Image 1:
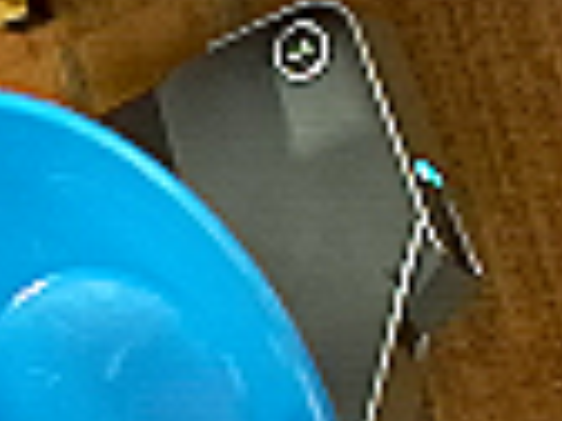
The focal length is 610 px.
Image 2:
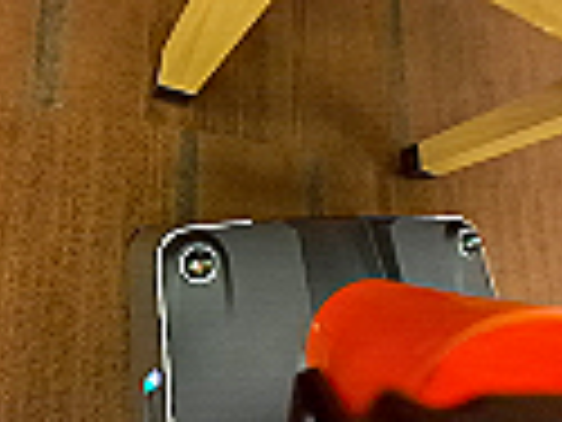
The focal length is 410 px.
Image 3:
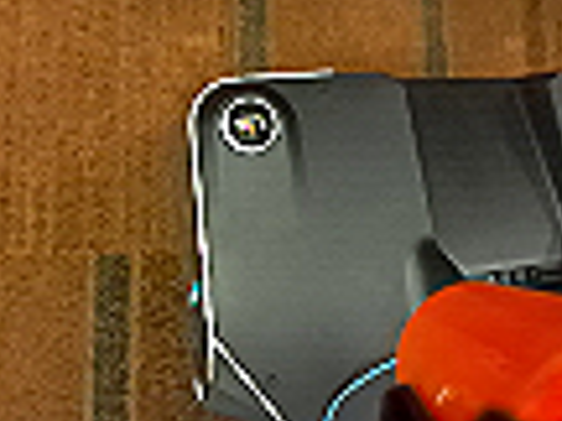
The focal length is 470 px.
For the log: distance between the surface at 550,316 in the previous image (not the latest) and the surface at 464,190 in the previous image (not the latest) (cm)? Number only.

124.8

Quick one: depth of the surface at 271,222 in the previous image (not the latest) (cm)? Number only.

64.1

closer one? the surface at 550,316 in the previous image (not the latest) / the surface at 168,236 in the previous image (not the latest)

surface at 550,316 in the previous image (not the latest)

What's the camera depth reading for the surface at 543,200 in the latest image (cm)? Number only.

52.1

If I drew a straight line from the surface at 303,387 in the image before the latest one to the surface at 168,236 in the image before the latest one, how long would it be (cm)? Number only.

44.8

